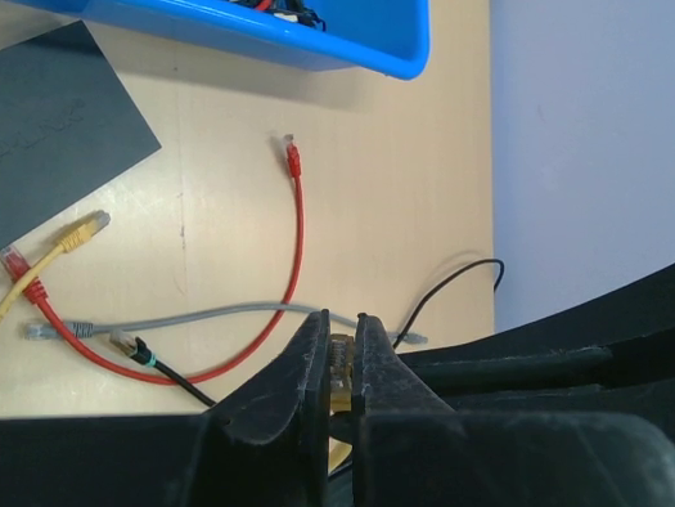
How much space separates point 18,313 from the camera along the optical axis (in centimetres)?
35.3

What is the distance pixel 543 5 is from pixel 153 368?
807mm

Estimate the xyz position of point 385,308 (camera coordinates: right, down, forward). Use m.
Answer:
(0.062, 0.071, 0.652)

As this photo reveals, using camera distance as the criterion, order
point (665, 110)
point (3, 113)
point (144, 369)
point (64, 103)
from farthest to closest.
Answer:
point (665, 110)
point (144, 369)
point (64, 103)
point (3, 113)

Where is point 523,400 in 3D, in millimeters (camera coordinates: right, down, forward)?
(53, 42, 139)

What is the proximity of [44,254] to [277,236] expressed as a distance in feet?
0.701

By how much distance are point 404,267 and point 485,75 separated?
400 mm

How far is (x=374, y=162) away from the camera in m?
0.636

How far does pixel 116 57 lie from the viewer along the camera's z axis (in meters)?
0.401

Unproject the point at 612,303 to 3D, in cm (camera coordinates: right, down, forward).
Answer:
(8.4, 1.5, 14.8)

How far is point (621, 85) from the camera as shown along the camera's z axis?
74.1 centimetres

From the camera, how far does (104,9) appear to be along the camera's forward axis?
35.5 centimetres

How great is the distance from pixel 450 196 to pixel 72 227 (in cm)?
54.8

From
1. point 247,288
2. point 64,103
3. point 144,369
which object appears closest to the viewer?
point 64,103

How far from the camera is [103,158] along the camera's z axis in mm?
370

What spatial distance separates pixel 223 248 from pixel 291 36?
20.0 cm

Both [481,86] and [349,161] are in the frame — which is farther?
[481,86]

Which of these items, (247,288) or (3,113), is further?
(247,288)

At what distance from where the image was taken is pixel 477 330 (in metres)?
0.840

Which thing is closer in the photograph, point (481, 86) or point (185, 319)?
point (185, 319)

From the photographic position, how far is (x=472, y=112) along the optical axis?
825 millimetres

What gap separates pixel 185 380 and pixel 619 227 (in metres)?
0.668

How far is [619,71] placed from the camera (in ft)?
2.437
